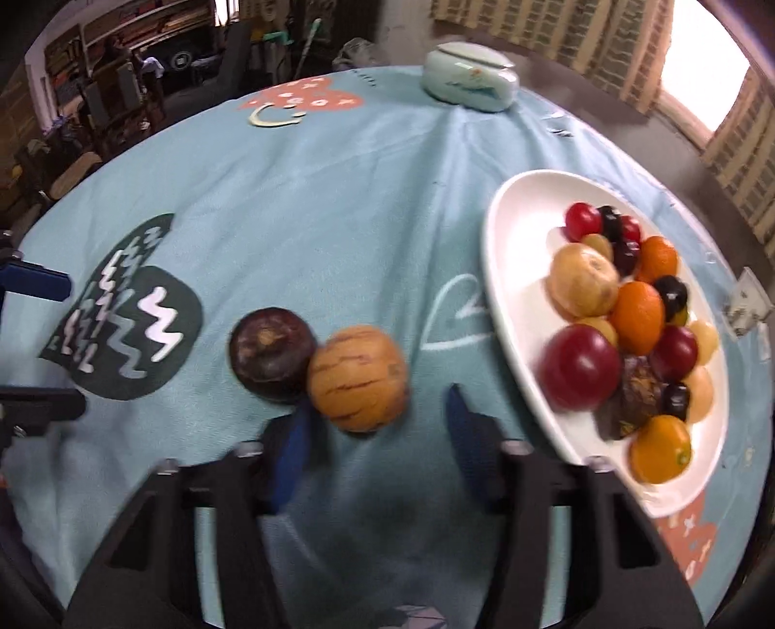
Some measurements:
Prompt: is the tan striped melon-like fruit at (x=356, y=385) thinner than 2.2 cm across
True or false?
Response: false

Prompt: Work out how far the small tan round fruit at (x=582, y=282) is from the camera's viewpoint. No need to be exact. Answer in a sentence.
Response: Seen from the camera, the small tan round fruit at (x=582, y=282) lies at a depth of 13 cm.

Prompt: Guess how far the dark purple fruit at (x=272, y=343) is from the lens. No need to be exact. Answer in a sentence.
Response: By my estimate, the dark purple fruit at (x=272, y=343) is 12 cm from the camera.

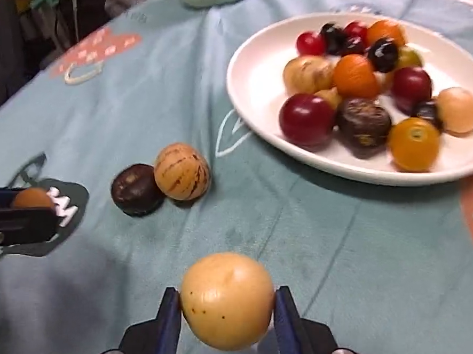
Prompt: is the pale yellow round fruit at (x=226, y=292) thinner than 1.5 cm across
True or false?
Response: false

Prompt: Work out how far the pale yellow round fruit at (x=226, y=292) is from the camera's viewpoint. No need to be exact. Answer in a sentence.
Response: Seen from the camera, the pale yellow round fruit at (x=226, y=292) lies at a depth of 11 cm.

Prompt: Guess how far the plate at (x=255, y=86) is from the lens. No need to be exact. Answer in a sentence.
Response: By my estimate, the plate at (x=255, y=86) is 28 cm from the camera.

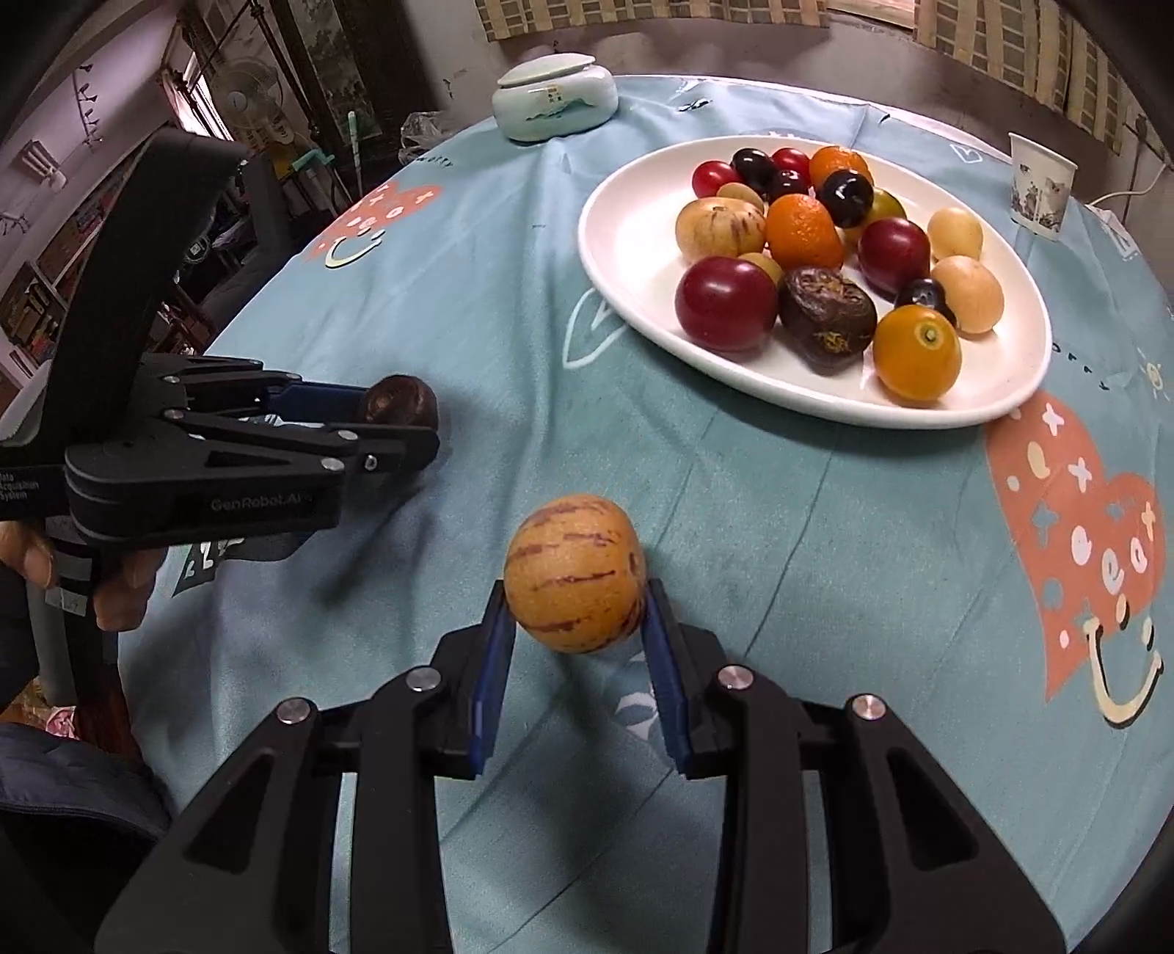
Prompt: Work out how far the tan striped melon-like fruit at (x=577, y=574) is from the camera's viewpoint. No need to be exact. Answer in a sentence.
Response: Seen from the camera, the tan striped melon-like fruit at (x=577, y=574) lies at a depth of 10 cm.

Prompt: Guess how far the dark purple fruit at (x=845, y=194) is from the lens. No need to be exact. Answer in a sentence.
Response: By my estimate, the dark purple fruit at (x=845, y=194) is 15 cm from the camera.

